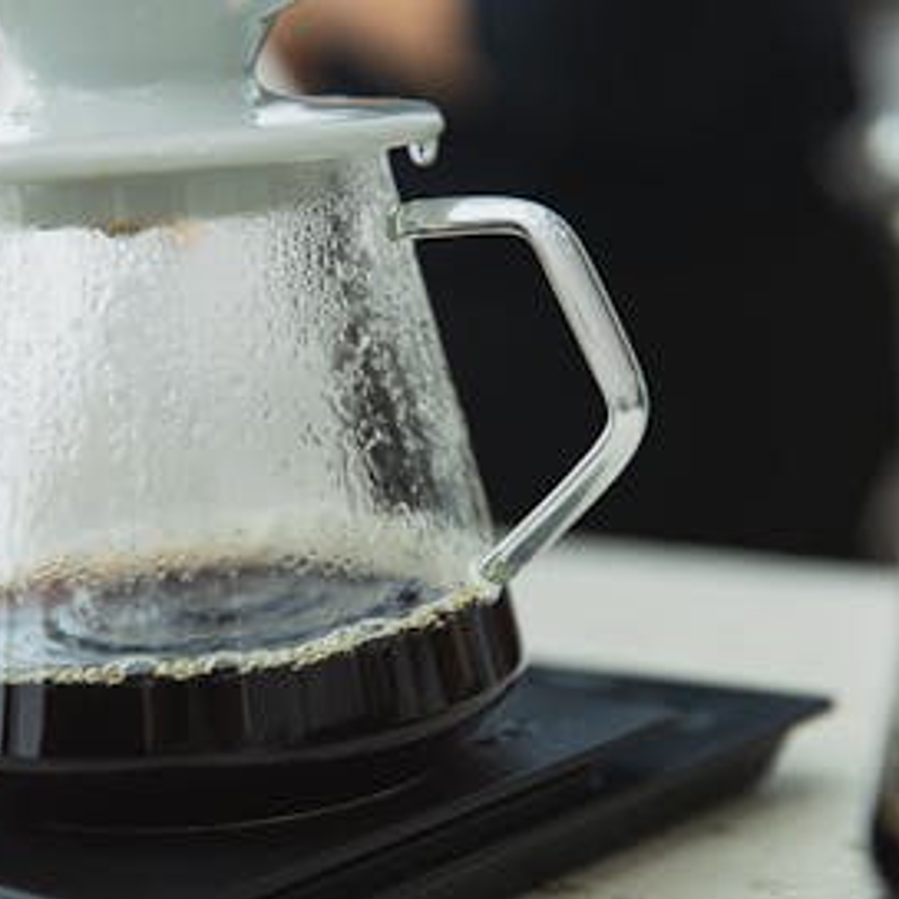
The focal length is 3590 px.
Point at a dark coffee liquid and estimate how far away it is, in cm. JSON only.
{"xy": [196, 675], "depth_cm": 60.0}
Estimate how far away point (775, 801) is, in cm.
70.0
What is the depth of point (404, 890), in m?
0.612
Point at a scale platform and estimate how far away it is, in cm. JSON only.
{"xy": [246, 877], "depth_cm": 58.8}
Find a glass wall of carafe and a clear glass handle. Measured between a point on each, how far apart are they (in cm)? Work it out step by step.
Glass wall of carafe: at (173, 418), depth ≈ 61.9 cm
Clear glass handle: at (589, 345), depth ≈ 61.1 cm
Difference in the image plane ≈ 7.2 cm
Depth difference = 61.9 - 61.1 = 0.8 cm
Distance = sqrt(difference in the image plane^2 + depth difference^2) = sqrt(7.2^2 + 0.8^2) = 7.2 cm
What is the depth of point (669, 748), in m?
0.681
